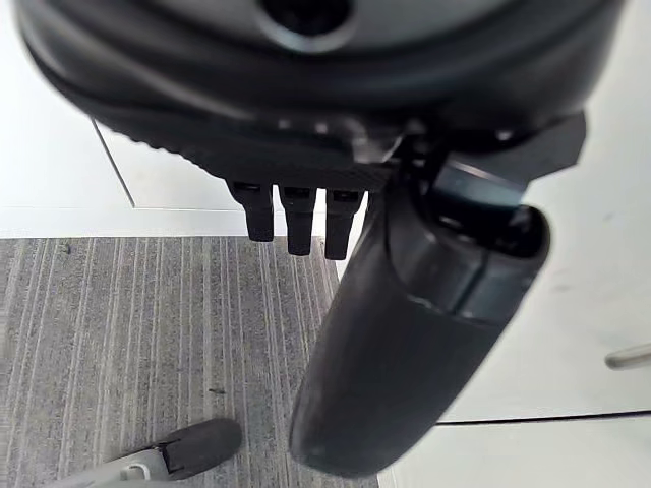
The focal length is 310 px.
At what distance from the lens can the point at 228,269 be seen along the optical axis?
2.180 ft

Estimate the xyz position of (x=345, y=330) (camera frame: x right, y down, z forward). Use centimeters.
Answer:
(0.1, 1.6, 6.7)

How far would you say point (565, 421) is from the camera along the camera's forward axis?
0.204m

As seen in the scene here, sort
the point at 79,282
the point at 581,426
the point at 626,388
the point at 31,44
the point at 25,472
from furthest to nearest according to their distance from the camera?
the point at 79,282 → the point at 25,472 → the point at 581,426 → the point at 626,388 → the point at 31,44

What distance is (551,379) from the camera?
21.3 centimetres

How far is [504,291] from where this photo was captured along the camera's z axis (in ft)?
0.185

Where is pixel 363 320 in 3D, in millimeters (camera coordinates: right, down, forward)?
(5, 13, 64)

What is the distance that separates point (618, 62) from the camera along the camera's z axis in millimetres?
153

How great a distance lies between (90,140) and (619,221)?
59.3 cm

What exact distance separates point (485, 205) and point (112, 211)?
0.690 m

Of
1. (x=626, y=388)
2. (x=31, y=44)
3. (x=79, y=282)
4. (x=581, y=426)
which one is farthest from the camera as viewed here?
(x=79, y=282)

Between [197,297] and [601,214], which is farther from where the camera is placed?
[197,297]

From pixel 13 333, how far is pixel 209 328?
12.49 inches

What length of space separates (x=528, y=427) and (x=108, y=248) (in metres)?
0.738

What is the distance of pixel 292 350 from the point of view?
2.066ft

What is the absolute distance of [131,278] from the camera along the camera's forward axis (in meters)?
0.611

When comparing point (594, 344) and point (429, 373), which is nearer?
point (429, 373)

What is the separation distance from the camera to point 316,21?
0.044 meters

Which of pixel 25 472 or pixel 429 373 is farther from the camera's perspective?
pixel 25 472

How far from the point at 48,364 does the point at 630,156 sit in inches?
30.65

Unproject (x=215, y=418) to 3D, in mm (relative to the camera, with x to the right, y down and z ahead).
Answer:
(-219, 286, 545)

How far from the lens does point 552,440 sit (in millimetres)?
215

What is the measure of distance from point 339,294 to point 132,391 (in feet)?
2.065
